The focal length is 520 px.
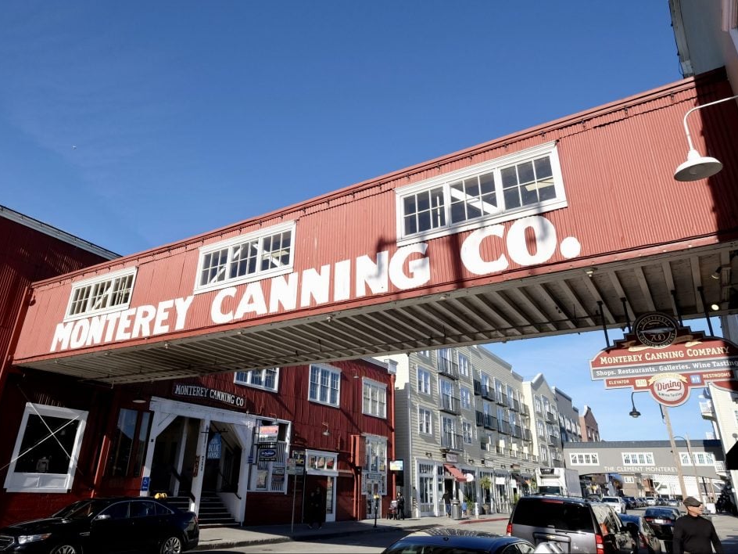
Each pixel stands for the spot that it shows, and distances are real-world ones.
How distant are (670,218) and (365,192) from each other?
6.28 metres

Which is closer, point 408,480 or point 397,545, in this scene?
point 397,545

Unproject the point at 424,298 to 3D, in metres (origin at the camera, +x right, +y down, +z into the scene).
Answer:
(1.10, 0.43, 10.29)

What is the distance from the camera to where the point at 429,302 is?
10.5m

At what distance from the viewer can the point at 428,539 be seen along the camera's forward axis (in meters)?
5.84

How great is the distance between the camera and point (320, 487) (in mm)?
26100

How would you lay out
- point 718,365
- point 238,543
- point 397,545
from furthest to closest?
point 238,543, point 718,365, point 397,545

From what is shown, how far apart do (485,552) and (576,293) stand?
6032 millimetres

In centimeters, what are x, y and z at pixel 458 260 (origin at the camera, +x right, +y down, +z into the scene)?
(173, -33, 1007)

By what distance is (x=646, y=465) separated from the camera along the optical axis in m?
69.1

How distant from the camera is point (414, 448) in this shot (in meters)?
33.9

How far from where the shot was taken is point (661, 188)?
28.0 ft

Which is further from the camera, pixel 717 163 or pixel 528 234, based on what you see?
pixel 528 234

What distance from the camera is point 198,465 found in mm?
20507

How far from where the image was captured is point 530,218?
378 inches

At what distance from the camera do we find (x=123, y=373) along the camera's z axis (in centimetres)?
1769

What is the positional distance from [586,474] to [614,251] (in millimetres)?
68840

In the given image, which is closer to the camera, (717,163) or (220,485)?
(717,163)

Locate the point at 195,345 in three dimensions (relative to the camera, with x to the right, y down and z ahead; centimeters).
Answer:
(-482, 190, 1439)

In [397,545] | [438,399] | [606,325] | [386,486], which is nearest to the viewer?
[397,545]

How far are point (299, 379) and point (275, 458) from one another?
5419mm

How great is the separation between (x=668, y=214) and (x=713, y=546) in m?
4.97

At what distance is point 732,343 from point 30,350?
61.7ft
